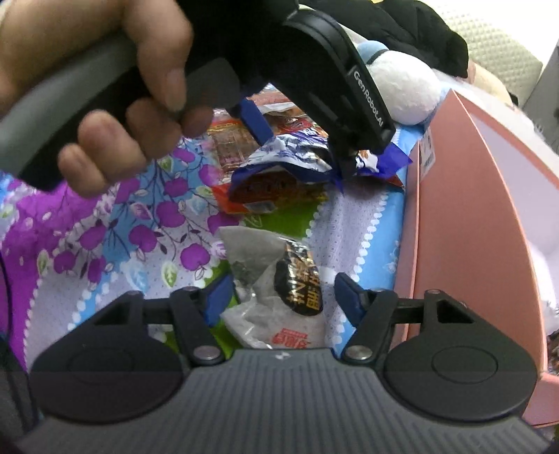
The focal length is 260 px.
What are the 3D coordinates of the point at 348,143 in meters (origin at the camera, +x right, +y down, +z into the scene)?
(0.039, -0.045, 0.152)

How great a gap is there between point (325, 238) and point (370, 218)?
57 mm

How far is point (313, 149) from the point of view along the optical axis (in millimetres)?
198

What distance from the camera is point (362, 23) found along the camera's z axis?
0.525 meters

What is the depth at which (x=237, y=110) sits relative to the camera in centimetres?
19.6

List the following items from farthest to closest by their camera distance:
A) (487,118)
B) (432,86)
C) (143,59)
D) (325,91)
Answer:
(432,86) > (487,118) > (325,91) > (143,59)

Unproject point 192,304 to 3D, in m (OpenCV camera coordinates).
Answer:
(-0.031, 0.030, 0.081)

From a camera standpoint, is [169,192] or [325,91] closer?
[325,91]

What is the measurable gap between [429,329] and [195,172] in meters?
0.204

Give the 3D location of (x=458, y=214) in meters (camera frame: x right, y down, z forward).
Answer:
(0.109, -0.001, 0.136)

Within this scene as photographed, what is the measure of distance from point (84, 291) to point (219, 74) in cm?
15.4

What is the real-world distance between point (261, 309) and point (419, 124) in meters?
0.405

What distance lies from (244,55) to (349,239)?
0.158 meters

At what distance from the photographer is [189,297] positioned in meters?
0.087

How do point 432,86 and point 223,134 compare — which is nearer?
point 223,134

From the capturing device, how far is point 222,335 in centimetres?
12.5

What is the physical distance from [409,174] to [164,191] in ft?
0.844

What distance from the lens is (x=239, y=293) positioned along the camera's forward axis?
13.6 centimetres

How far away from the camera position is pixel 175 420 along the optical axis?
1.33 inches

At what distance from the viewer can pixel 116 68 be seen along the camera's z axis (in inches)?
2.81

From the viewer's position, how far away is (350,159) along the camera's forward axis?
0.560 ft

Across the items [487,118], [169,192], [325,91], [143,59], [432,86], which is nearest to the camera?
[143,59]

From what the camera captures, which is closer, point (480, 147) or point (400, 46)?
point (480, 147)
